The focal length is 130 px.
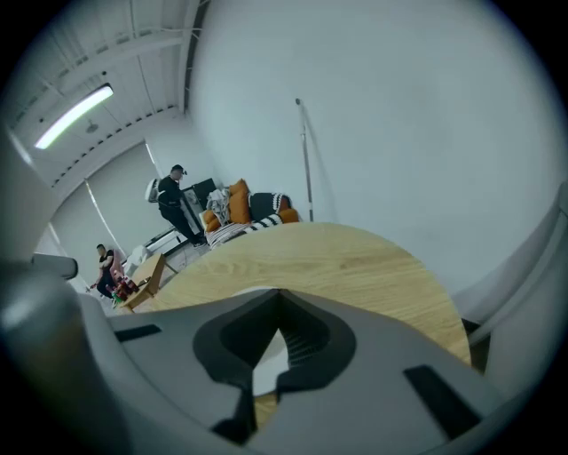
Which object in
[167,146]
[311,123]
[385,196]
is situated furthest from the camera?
[167,146]

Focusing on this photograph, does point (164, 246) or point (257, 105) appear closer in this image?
point (257, 105)

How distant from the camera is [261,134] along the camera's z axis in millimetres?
845

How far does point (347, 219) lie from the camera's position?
679 millimetres

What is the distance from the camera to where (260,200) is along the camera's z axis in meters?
1.230

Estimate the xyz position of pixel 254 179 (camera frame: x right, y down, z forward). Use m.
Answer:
(-0.280, -0.442, 1.292)

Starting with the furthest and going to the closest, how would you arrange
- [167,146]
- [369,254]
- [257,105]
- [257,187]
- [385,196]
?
1. [167,146]
2. [257,187]
3. [257,105]
4. [385,196]
5. [369,254]

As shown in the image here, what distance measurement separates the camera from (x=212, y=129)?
1480mm

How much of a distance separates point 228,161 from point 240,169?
0.330m

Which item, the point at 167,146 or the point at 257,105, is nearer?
the point at 257,105

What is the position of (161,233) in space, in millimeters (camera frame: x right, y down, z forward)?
(-2829, 215, 2504)

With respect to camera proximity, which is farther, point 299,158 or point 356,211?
point 299,158

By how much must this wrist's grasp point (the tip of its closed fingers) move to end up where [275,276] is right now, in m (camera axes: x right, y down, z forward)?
(-0.005, 0.044, 0.131)

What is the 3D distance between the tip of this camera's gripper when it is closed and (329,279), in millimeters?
127

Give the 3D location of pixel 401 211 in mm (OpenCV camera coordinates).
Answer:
(474, -52, 429)

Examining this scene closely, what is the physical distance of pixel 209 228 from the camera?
1.583m

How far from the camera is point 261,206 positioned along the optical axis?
1.234m

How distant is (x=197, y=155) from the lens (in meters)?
2.316

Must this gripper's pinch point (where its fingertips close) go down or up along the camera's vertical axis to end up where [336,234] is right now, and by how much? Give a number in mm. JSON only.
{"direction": "up", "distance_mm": 30}

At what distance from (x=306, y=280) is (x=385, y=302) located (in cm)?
12.0

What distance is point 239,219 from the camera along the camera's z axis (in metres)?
1.512

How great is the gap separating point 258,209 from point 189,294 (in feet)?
3.552

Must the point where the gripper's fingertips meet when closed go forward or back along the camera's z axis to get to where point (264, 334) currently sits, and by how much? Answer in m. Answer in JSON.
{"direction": "back", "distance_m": 0.027}

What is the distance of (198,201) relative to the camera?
6.974 feet

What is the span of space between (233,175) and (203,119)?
42.43 inches

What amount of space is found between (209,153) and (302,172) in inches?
87.63

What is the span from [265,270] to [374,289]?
193 mm
